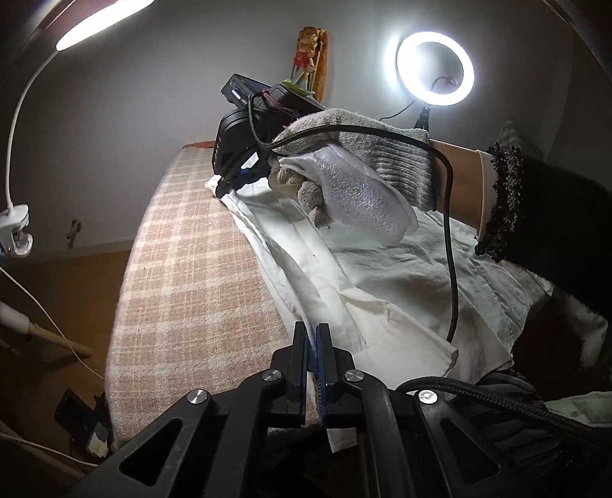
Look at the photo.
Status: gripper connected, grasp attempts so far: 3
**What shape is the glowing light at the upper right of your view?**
It is shaped like a ring.

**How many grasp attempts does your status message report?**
3 attempts

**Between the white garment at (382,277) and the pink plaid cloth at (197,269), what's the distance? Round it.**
8 inches

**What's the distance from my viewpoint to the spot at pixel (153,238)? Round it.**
10 inches

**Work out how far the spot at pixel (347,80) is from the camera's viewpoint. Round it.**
22 inches

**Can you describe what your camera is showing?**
A gloved hand holds a black device over white fabric on a checked, padded board, with bright lamps behind and black gripper jaws in the foreground.

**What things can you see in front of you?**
Ironing board, white fabric, gloved hand, lamps, cables

